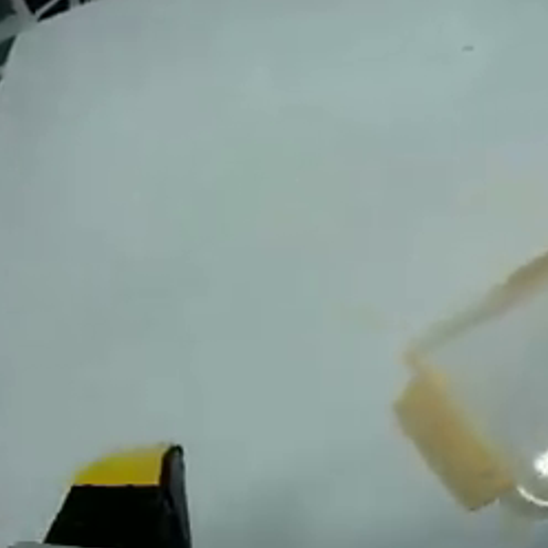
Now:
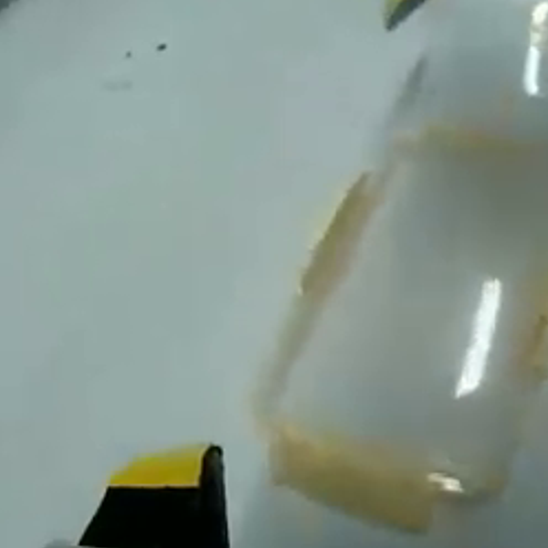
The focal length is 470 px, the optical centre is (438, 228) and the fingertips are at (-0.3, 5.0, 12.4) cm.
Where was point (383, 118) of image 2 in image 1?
out of view
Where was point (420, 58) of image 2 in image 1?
out of view
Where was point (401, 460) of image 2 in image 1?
[499, 444]
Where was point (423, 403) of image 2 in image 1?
[544, 415]
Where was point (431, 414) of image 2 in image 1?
[546, 427]
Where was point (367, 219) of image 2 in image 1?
out of view
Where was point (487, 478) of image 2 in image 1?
out of view
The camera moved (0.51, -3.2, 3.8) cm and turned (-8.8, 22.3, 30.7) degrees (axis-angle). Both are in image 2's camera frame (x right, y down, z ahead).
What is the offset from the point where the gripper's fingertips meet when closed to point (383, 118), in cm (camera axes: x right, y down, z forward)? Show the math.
Match in image 1: out of view, so can't triangulate
Estimated depth ≈ 28.5 cm
Right of the camera = (x - centre x) × depth / focal length = (383 - 438) × 28.5 / 470 = -3.3 cm
Down from the camera = (y - centre y) × depth / focal length = (118 - 228) × 28.5 / 470 = -6.7 cm
From the fingertips = (right, down, depth) - fingertips = (-3.3, -6.7, 28.5) - (-0.3, 5.0, 12.4) = (-3.0, -11.7, 16.1) cm
Is that point where the fingertips would close? no
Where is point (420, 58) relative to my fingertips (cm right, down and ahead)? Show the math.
Match in image 1: out of view, so can't triangulate
Estimated depth ≈ 32.6 cm
Right of the camera ≈ -1.3 cm
Down from the camera ≈ -12.3 cm
From the fingertips = (right, down, depth) - fingertips = (-1.3, -12.3, 32.6) - (-0.3, 5.0, 12.4) = (-1.0, -17.3, 20.2) cm
Is that point where the fingertips would close? no
